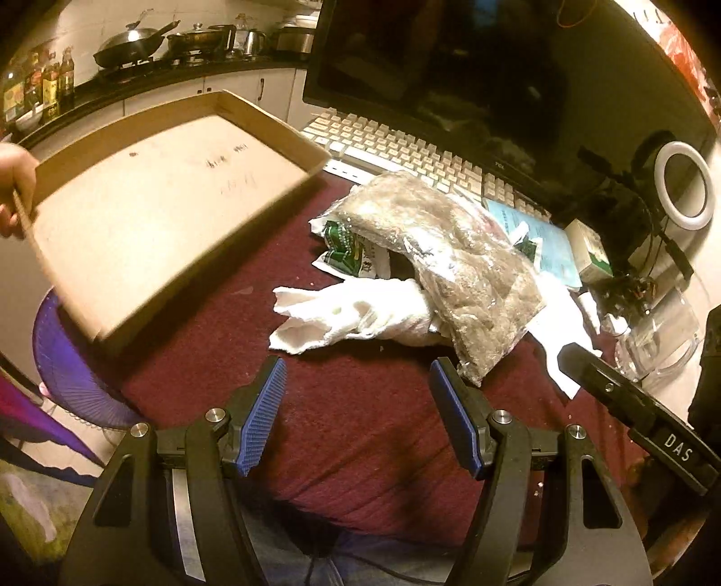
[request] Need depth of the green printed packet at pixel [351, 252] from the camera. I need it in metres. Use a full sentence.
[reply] The green printed packet at pixel [351, 252] is at a depth of 0.215m.
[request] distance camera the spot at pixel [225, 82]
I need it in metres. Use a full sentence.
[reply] The spot at pixel [225, 82] lies at roughly 0.836m from the camera.
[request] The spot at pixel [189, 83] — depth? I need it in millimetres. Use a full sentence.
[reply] The camera is separated from the spot at pixel [189, 83] by 666mm.
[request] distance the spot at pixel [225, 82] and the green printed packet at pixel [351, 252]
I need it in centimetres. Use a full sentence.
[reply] Between the spot at pixel [225, 82] and the green printed packet at pixel [351, 252], the distance is 121.7cm.
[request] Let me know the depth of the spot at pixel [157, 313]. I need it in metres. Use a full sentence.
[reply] From the lens, the spot at pixel [157, 313] is about 0.155m away.
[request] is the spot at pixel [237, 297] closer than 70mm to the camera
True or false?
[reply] false
